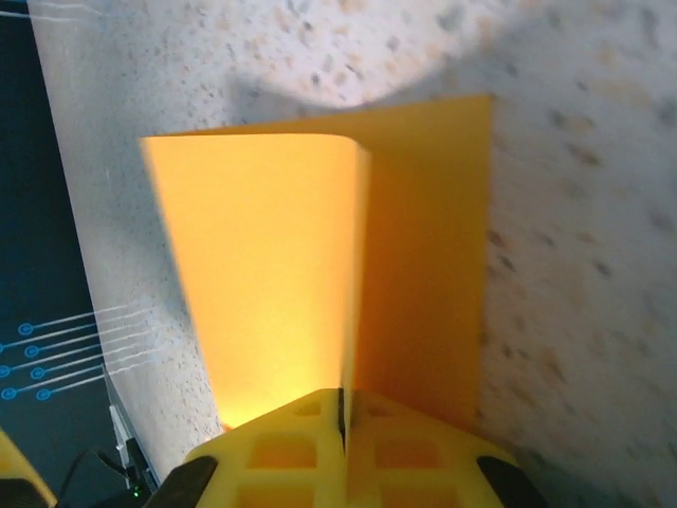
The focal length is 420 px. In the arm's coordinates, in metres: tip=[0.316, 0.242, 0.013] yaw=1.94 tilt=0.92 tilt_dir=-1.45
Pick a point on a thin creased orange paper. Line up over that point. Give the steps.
Thin creased orange paper: pixel (264, 265)
Spot straight below the gripper: (366, 402)
Offset right in the picture ≈ -0.031 m
Offset up in the picture ≈ 0.028 m
Picture right, in the arm's axes = (cos(yaw), sin(yaw)) = (cos(1.94), sin(1.94)) = (-0.361, 0.933)
Picture up, in the arm's axes = (-sin(yaw), cos(yaw)) = (-0.933, -0.361)
Move = offset right * picture right + offset up * picture up = -0.031 * (-0.361, 0.933) + 0.028 * (-0.933, -0.361) = (-0.015, -0.039) m
New position = tip + move = (0.316, 0.242) + (-0.015, -0.039) = (0.301, 0.203) m
Distance to move = sqrt((-0.015)^2 + (-0.039)^2) = 0.042 m
Lined up before moving (within 0.02 m)? 0.042 >= 0.02, so no
